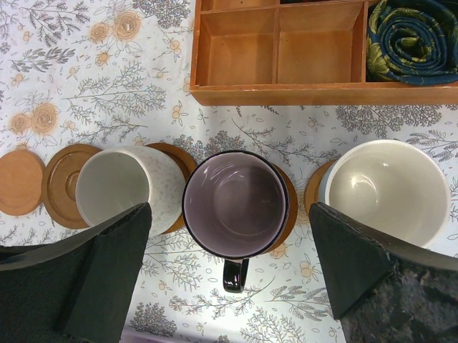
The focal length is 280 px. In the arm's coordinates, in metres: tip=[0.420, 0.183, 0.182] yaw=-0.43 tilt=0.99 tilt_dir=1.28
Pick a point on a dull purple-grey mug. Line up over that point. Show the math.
Dull purple-grey mug: pixel (236, 206)
Going straight down, the gripper lands at: (262, 206)
Error right in the picture: about -0.029 m
Error up in the picture: about 0.000 m
Picture right, in the arm's axes = (cos(yaw), sin(yaw)) = (cos(-0.43), sin(-0.43)) = (0.909, -0.417)
Picture up, in the arm's axes = (-sin(yaw), cos(yaw)) = (0.417, 0.909)
Move = error right * picture right + error up * picture up = -0.029 * (0.909, -0.417) + 0.000 * (0.417, 0.909) = (-0.026, 0.012) m
New position = tip + move = (0.420, 0.183) + (-0.026, 0.012) = (0.394, 0.195) m
Length of the move = sqrt((-0.026)^2 + 0.012^2) = 0.029 m
Lined up already (within 0.02 m)? 0.029 >= 0.02, so no
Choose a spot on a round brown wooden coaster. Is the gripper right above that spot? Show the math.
Round brown wooden coaster: pixel (62, 169)
Going straight down, the gripper lands at: (262, 206)
Error right in the picture: about -0.260 m
Error up in the picture: about 0.047 m
Picture right, in the arm's axes = (cos(yaw), sin(yaw)) = (cos(-0.43), sin(-0.43)) = (0.909, -0.417)
Picture up, in the arm's axes = (-sin(yaw), cos(yaw)) = (0.417, 0.909)
Move = error right * picture right + error up * picture up = -0.260 * (0.909, -0.417) + 0.047 * (0.417, 0.909) = (-0.217, 0.151) m
New position = tip + move = (0.420, 0.183) + (-0.217, 0.151) = (0.203, 0.334) m
Length of the move = sqrt((-0.217)^2 + 0.151^2) = 0.264 m
Lined up (within 0.02 m)? 0.264 >= 0.02, so no
